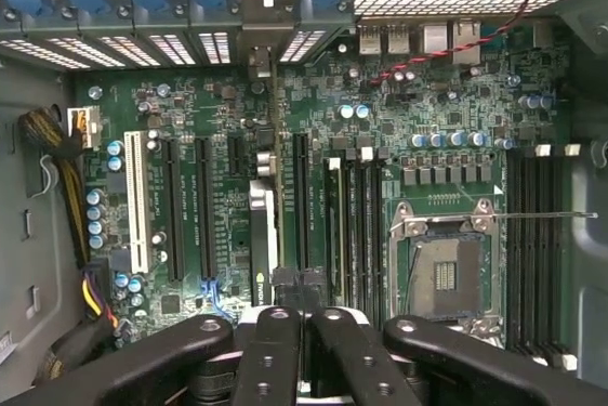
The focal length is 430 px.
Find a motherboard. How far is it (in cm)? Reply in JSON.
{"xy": [330, 181], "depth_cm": 27.0}
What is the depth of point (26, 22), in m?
0.154
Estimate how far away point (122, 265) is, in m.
0.265
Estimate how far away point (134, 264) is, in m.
0.257
